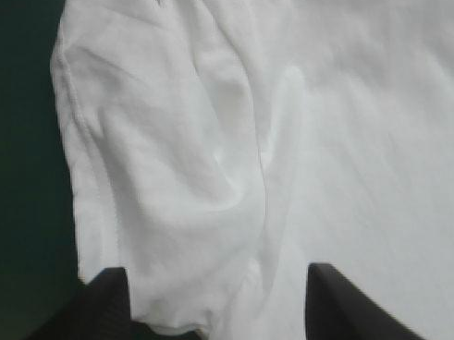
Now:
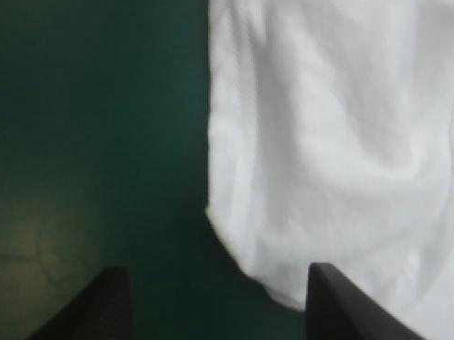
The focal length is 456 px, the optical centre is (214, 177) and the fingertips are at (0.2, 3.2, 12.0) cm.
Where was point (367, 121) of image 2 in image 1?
[190, 174]
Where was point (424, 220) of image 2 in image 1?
[253, 233]
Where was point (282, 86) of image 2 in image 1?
[121, 164]
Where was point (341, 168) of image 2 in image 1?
[178, 212]
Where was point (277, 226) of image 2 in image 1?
[143, 271]
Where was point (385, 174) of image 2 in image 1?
[213, 208]
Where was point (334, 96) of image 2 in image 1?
[161, 162]
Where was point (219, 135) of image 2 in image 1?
[82, 214]
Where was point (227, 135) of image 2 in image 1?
[90, 212]
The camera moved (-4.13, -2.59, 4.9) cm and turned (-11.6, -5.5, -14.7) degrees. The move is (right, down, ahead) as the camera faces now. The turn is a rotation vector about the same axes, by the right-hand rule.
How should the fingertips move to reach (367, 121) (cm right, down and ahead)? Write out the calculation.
In image 1: (190, 174)
Lens distortion: small
With the camera's turn undone = (190, 174) rotated by (11.6, 5.5, 14.7) degrees = (247, 81)
Parallax in x = 247 − 367 = -120 px
Pixels from centre = 247 − 214 = 33 px
Depth = (focal length × move right − pixels from centre × move ahead) ÷ parallax = (456 × (-4.13) − 33 × 4.9) ÷ (-120) = (-1883.28 − 161.7) ÷ (-120) = -2044.98 ÷ (-120) = 17.0 cm
Right of the camera = (x − centre x) × depth ÷ focal length = (367 − 214) × 17.0 ÷ 456 = 5.7 cm
Down from the camera = (y − centre y) × depth ÷ focal length = (121 − 177) × 17.0 ÷ 456 = -2.1 cm
Offset = (right, down, depth) − fingertips = (5.7, -2.1, 17.0) − (0.2, 3.2, 12.0) = (5.5, -5.3, 5.0) cm
Between the fingers? no
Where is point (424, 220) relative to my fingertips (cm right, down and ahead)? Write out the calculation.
In image 1: (253, 233)
Lens distortion: small
With the camera's turn undone = (253, 233) rotated by (11.6, 5.5, 14.7) degrees = (293, 155)
Parallax in x = 293 − 424 = -131 px
Pixels from centre = 293 − 214 = 79 px
Depth = (focal length × move right − pixels from centre × move ahead) ÷ parallax = (456 × (-4.13) − 79 × 4.9) ÷ (-131) = (-1883.28 − 387.1) ÷ (-131) = -2270.38 ÷ (-131) = 17.3 cm
Right of the camera = (x − centre x) × depth ÷ focal length = (424 − 214) × 17.3 ÷ 456 = 8.0 cm
Down from the camera = (y − centre y) × depth ÷ focal length = (220 − 177) × 17.3 ÷ 456 = 1.6 cm
Offset = (right, down, depth) − fingertips = (8.0, 1.6, 17.3) − (0.2, 3.2, 12.0) = (7.8, -1.6, 5.3) cm
Between the fingers? no
